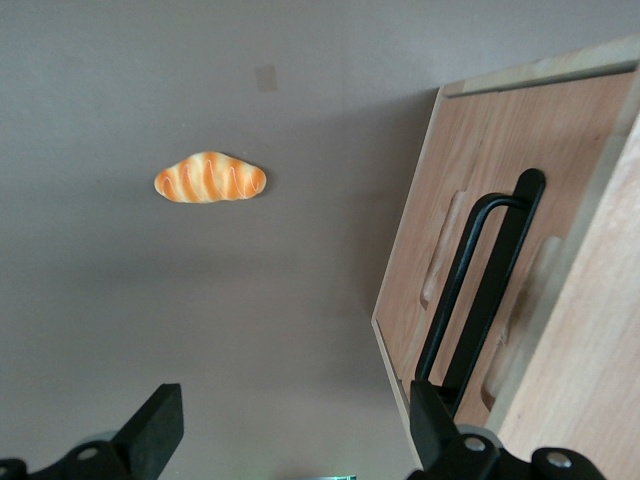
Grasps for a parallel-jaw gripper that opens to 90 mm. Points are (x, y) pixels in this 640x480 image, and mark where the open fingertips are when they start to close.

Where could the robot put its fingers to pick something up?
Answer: [[206, 143], [217, 207]]

